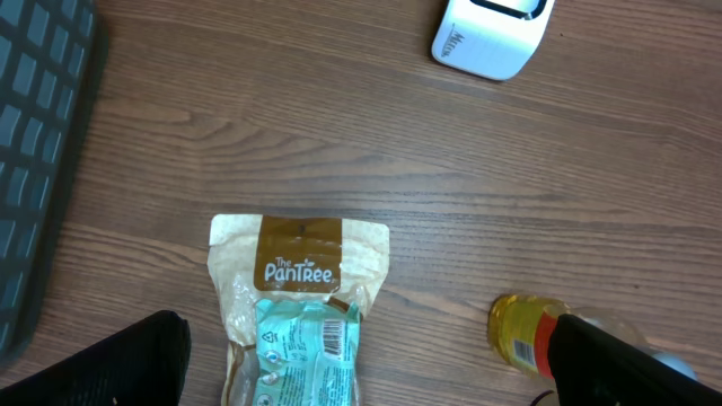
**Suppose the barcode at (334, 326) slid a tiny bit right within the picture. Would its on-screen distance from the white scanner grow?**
no

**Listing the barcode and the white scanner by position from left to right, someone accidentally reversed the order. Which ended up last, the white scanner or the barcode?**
the barcode

